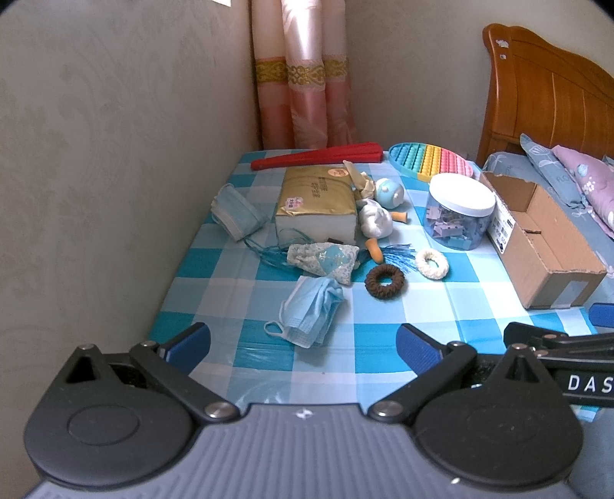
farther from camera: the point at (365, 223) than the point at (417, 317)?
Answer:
yes
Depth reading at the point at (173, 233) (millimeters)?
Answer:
around 343 millimetres
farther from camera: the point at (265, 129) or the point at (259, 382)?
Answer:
the point at (265, 129)
